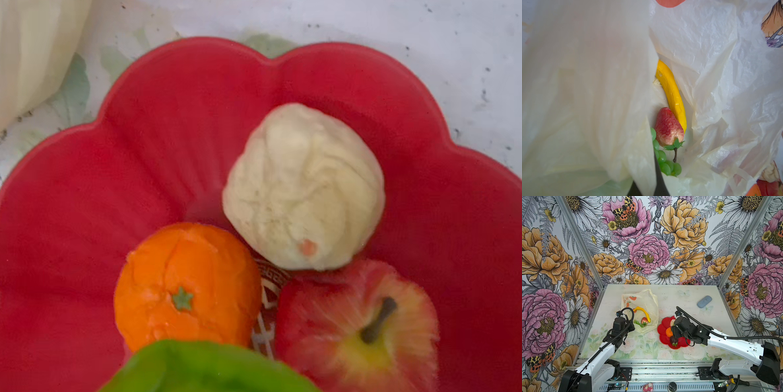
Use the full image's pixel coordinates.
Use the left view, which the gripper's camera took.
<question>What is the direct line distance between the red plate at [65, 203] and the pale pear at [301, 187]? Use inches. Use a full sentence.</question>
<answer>The real-world distance between the red plate at [65, 203] and the pale pear at [301, 187] is approximately 4.7 in.</answer>
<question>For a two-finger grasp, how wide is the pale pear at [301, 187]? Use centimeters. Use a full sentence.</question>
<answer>The pale pear at [301, 187] measures 6.1 cm across.</answer>
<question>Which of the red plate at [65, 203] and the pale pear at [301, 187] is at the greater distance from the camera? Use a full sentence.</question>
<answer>When the red plate at [65, 203] and the pale pear at [301, 187] are compared by camera distance, the farther is the red plate.</answer>
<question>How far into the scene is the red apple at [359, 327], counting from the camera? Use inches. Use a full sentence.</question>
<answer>Seen from the camera, the red apple at [359, 327] lies at a depth of 6.6 in.</answer>
